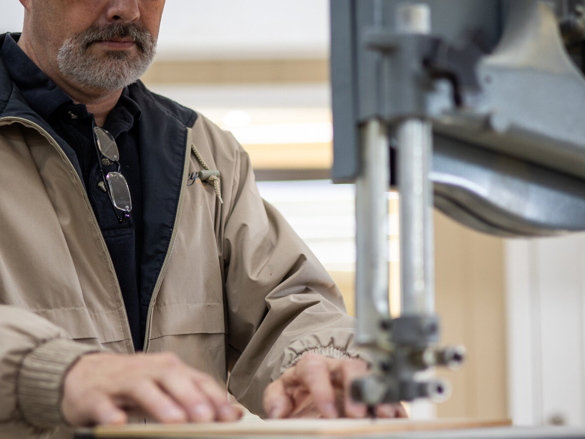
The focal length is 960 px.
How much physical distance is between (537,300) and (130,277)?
2.69 metres

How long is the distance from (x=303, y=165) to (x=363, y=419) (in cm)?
321

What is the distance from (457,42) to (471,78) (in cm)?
13

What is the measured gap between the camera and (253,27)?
3.66 meters

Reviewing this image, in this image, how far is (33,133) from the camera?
1.44 m

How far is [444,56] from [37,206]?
764 millimetres

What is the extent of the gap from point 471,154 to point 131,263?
0.68 metres

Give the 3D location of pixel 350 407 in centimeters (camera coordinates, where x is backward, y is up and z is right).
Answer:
(-116, -23, 7)

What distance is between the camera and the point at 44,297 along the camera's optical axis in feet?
4.52

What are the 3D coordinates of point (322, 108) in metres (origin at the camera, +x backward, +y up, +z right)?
(-3.78, 0.44, 0.12)

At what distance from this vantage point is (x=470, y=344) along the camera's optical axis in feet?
12.8

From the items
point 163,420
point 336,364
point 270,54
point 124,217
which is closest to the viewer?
point 163,420

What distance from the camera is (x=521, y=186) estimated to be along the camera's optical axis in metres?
1.02

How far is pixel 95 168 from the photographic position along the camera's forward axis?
152 cm

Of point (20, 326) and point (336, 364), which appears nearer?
point (20, 326)

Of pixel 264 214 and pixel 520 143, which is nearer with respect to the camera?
pixel 520 143

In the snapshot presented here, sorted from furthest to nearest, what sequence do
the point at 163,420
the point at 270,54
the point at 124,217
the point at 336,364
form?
the point at 270,54 > the point at 124,217 > the point at 336,364 > the point at 163,420

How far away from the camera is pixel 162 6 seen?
1.69 meters

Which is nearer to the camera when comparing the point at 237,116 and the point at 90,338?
the point at 90,338

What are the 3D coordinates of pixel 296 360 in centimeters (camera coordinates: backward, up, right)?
(-139, -20, 1)

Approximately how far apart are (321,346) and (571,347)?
2.69m

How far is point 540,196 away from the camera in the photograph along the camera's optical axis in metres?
1.03

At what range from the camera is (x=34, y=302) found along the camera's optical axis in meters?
1.37
